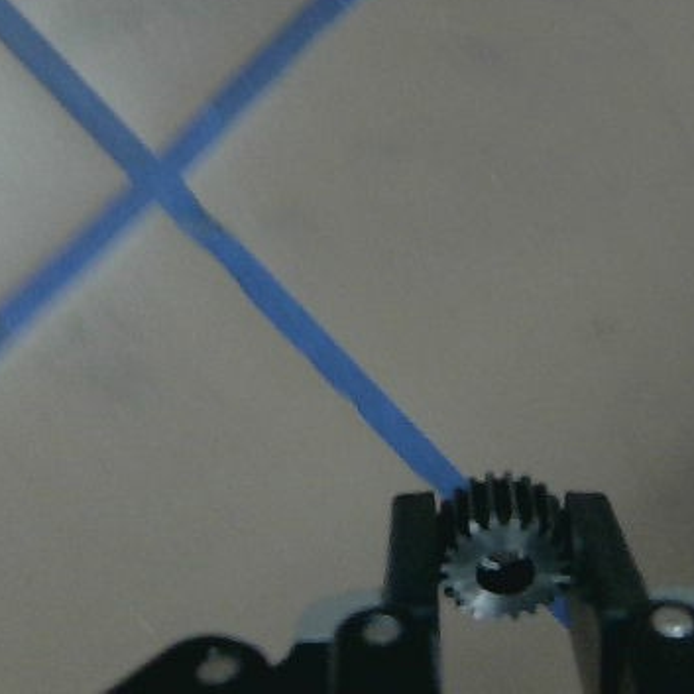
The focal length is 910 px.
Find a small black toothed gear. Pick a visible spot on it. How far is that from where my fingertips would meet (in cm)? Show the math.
Where the fingertips would meet: at (499, 551), depth ≈ 16.0 cm
Small black toothed gear: at (504, 565), depth ≈ 13.8 cm
Forward = object depth − fingertip depth = 13.8 − 16.0 = -2.2 cm
Right of the fingertips ≈ -0.1 cm
Down from the fingertips ≈ -0.6 cm
Distance = √(forward² + right² + down²) = √((-2.2)² + (-0.1)² + (-0.6)²) = 2.3 cm
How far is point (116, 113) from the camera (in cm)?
27.5
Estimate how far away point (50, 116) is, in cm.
27.4
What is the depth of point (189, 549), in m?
0.280
